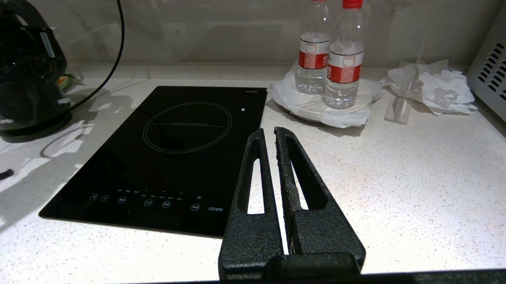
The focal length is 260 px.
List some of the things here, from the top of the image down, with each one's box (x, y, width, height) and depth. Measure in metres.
clear plastic water bottle: [324, 0, 41, 109]; 0.450 m
clear plastic water bottle: [295, 0, 37, 94]; 0.557 m
black electric kettle: [0, 0, 71, 142]; 0.470 m
clear plastic utensil: [384, 30, 43, 95]; 0.547 m
crumpled white tissue: [381, 60, 97, 56]; 0.535 m
crumpled white tissue: [268, 62, 114, 66]; 0.544 m
white plate: [290, 80, 82, 41]; 0.530 m
black induction cooktop: [39, 86, 227, 150]; 0.457 m

